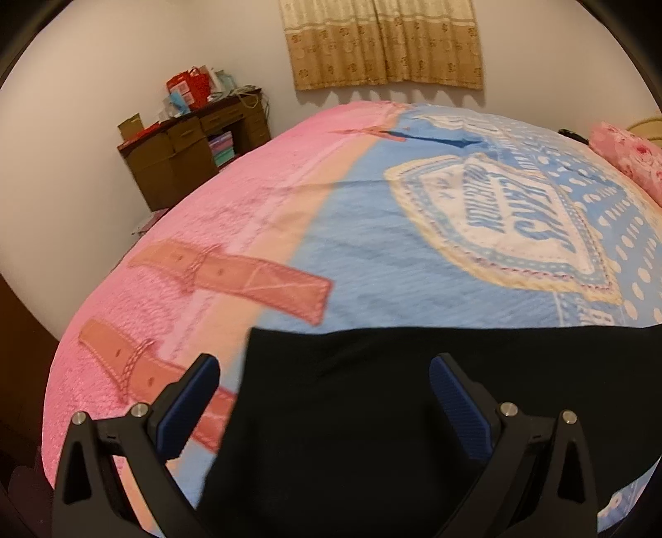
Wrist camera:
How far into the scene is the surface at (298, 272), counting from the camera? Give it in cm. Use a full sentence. Seen from the camera, the surface at (298, 272) lies at a depth of 22.3 cm.
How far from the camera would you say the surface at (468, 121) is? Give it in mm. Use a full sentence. The range from the camera to the surface at (468, 121) is 601 mm.
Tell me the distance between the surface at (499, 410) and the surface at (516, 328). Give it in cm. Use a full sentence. distance from the surface at (499, 410) to the surface at (516, 328) is roughly 12.1 cm
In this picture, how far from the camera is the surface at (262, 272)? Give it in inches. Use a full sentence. The distance from the camera to the surface at (262, 272) is 8.8 in.
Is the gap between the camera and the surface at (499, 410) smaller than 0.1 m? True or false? true
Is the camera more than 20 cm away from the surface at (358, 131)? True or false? true
